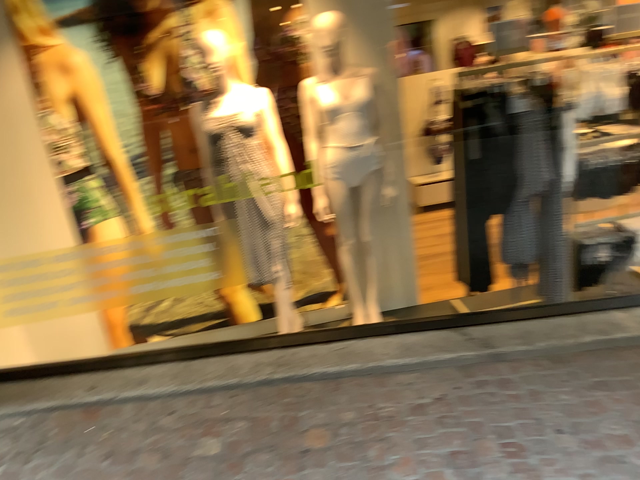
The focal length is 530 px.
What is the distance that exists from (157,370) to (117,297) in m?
0.39

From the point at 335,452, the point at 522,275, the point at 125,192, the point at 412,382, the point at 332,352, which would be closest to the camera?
the point at 335,452

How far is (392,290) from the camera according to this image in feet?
14.6

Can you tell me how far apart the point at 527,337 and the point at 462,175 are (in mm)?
893

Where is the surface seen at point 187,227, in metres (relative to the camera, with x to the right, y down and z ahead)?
(-0.62, -0.06, 2.59)

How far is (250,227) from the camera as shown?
9.61 feet

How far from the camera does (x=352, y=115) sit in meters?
2.88

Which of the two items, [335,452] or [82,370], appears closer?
[335,452]

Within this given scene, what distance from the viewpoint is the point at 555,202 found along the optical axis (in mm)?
2975

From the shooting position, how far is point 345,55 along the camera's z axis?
2945mm

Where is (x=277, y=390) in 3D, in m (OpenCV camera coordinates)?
(-0.17, 0.68, 2.39)

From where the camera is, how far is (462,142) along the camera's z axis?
109 inches

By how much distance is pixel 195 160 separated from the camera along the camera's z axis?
2.76 meters

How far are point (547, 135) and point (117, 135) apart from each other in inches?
90.5

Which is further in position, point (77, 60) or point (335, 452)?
point (77, 60)

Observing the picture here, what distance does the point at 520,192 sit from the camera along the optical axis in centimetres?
283

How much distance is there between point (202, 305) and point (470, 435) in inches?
70.8

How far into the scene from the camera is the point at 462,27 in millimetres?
2703

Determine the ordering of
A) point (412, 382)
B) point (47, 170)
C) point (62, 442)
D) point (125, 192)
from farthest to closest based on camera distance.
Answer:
1. point (47, 170)
2. point (125, 192)
3. point (412, 382)
4. point (62, 442)

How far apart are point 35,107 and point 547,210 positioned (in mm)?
2869

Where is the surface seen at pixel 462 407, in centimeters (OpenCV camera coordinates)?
(61, 69, 219)

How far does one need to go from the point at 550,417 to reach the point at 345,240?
4.86 feet
